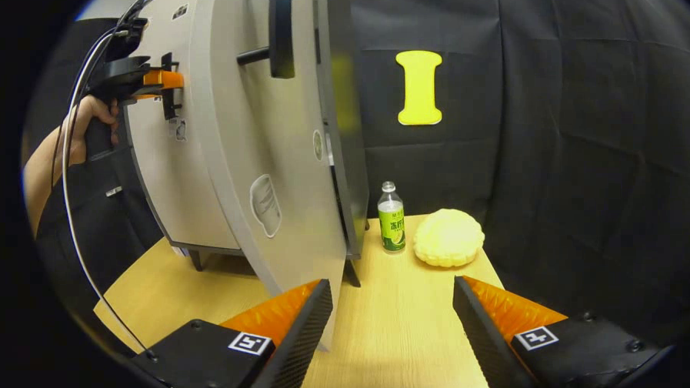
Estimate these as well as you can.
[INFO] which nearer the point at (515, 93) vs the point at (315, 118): point at (315, 118)
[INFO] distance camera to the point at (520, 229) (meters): 0.789
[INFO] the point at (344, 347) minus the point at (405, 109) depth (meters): -0.357
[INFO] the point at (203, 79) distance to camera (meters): 0.111
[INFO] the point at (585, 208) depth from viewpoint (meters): 0.498
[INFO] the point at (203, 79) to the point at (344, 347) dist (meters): 0.457
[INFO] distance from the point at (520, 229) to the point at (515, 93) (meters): 0.604
